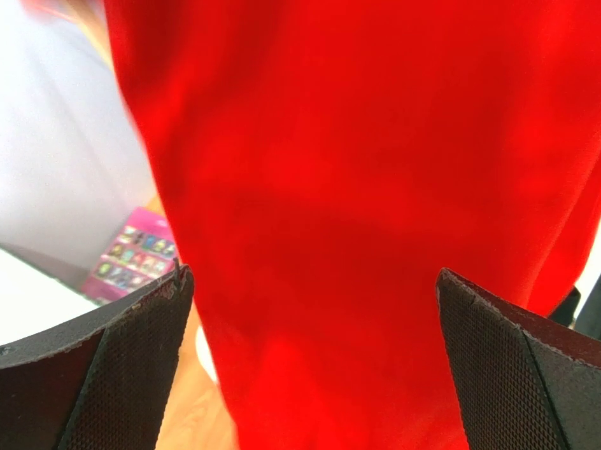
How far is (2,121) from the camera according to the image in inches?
21.27

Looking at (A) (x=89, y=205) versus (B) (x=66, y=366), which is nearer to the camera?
(B) (x=66, y=366)

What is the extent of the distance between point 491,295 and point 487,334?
0.045 ft

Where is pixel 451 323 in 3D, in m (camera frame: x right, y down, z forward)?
(0.048, 0.031, 0.130)

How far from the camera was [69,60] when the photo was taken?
1.900 feet

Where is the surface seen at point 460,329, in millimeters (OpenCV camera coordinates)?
(48, 32, 122)

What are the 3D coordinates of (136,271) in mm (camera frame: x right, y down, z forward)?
(-276, 79, 705)

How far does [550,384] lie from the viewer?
75 mm

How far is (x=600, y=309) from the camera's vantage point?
1.697ft

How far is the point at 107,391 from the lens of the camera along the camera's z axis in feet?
0.30

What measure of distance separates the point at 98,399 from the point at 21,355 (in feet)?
0.07

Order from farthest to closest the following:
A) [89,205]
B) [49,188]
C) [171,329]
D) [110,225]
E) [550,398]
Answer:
[110,225], [89,205], [49,188], [171,329], [550,398]

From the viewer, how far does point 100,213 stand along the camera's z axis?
0.71 meters

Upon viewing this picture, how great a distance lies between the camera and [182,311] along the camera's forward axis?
14.1 centimetres

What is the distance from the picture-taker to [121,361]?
97 mm

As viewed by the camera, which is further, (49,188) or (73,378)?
(49,188)

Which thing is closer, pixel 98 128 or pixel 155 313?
pixel 155 313

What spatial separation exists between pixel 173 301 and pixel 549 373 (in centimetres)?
10.4

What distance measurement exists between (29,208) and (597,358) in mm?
697

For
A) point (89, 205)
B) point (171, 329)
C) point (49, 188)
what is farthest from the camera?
point (89, 205)

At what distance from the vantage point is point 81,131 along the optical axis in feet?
2.07

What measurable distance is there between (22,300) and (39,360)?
584 mm
